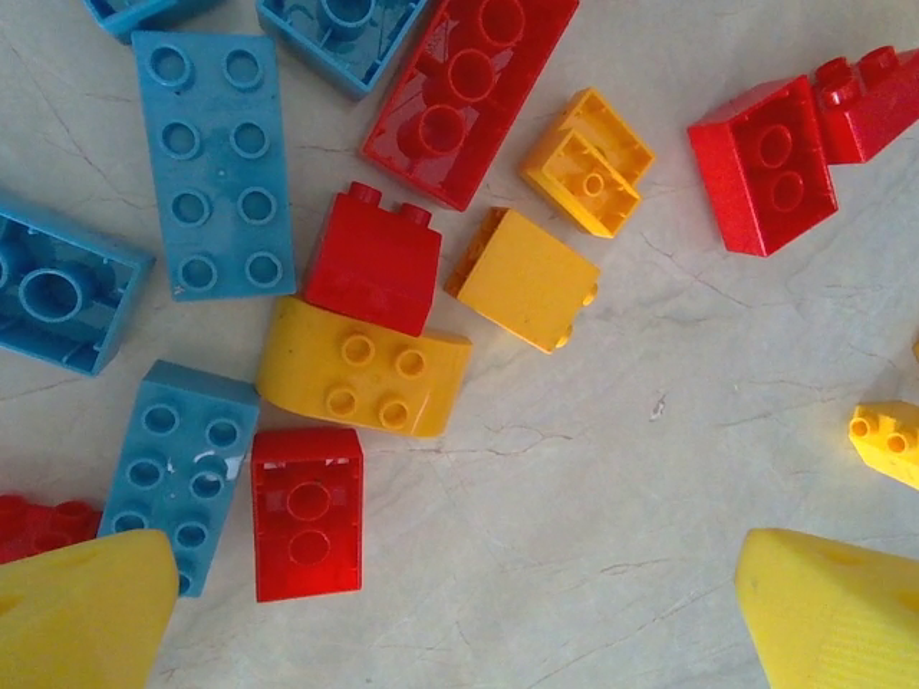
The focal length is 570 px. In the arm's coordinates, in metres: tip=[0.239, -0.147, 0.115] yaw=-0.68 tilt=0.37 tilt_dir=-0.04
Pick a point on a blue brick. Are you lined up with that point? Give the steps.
Blue brick: at (180, 467)
Going straight down, the gripper lands at: (372, 407)
Gap right in the picture ≈ -0.054 m
Gap up in the picture ≈ -0.013 m
Picture right, in the arm's axes = (cos(yaw), sin(yaw)) = (cos(-0.68), sin(-0.68)) = (0.778, -0.629)
Picture up, in the arm's axes = (-sin(yaw), cos(yaw)) = (0.629, 0.778)
Move = gap right × picture right + gap up × picture up = -0.054 × (0.778, -0.629) + (-0.013) × (0.629, 0.778) = (-0.050, 0.024) m
Target = tip + move = (0.239, -0.147) + (-0.050, 0.024) = (0.189, -0.123) m
Length of the move = √((-0.050)² + 0.024²) = 0.055 m
Lined up (within 0.02 m)? 0.055 ≥ 0.02, so no
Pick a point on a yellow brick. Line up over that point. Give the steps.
Yellow brick: at (364, 366)
Going straight down, the gripper lands at: (372, 407)
Gap right in the picture ≈ -0.002 m
Gap up in the picture ≈ 0.012 m
Picture right, in the arm's axes = (cos(yaw), sin(yaw)) = (cos(-0.68), sin(-0.68)) = (0.778, -0.629)
Picture up, in the arm's axes = (-sin(yaw), cos(yaw)) = (0.629, 0.778)
Move = gap right × picture right + gap up × picture up = -0.002 × (0.778, -0.629) + 0.012 × (0.629, 0.778) = (0.006, 0.011) m
Target = tip + move = (0.239, -0.147) + (0.006, 0.011) = (0.245, -0.136) m
Length of the move = √(0.006² + 0.011²) = 0.013 m
Lined up before moving (within 0.02 m)? 0.013 < 0.02, so yes
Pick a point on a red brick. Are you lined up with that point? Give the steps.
Red brick: at (306, 513)
Going straight down, the gripper lands at: (372, 407)
Gap right in the picture ≈ -0.021 m
Gap up in the picture ≈ -0.031 m
Picture right, in the arm's axes = (cos(yaw), sin(yaw)) = (cos(-0.68), sin(-0.68)) = (0.778, -0.629)
Picture up, in the arm's axes = (-sin(yaw), cos(yaw)) = (0.629, 0.778)
Move = gap right × picture right + gap up × picture up = -0.021 × (0.778, -0.629) + (-0.031) × (0.629, 0.778) = (-0.036, -0.011) m
Target = tip + move = (0.239, -0.147) + (-0.036, -0.011) = (0.203, -0.158) m
Length of the move = √((-0.036)² + (-0.011)²) = 0.038 m
Lined up (within 0.02 m)? 0.038 ≥ 0.02, so no
